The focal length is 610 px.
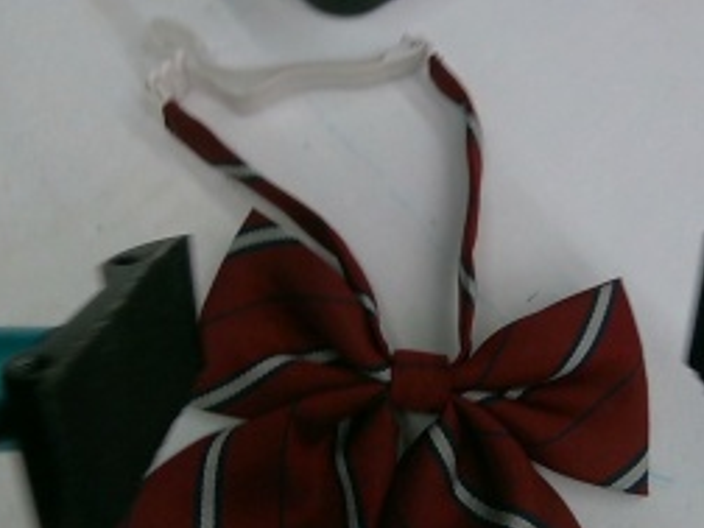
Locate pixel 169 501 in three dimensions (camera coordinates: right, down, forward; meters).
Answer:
(-0.046, 0.060, 0.158)

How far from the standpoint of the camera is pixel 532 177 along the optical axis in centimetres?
20.3

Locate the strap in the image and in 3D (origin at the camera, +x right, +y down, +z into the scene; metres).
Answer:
(473,174), at (0.041, -0.030, 0.199)

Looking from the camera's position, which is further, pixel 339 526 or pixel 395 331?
pixel 395 331

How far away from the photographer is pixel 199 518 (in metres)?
0.156

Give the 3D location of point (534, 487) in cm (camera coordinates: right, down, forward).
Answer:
(4.7, 5.7, 15.4)

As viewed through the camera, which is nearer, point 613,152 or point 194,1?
point 613,152

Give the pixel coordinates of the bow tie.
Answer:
[403,440]

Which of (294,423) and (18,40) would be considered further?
(18,40)

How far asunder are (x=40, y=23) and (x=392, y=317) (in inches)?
6.72

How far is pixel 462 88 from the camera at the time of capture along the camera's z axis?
0.703 ft

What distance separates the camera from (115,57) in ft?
0.724

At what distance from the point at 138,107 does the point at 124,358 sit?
16.1 cm

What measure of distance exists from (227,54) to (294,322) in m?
0.110

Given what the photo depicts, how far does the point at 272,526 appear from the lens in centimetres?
15.5

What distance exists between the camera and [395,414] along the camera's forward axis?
16.2 cm

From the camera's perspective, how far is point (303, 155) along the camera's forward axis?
0.206 meters

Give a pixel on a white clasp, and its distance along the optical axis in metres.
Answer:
[275,76], 0.218 metres

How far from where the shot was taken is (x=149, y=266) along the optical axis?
0.273 ft

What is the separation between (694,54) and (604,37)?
3.5 centimetres
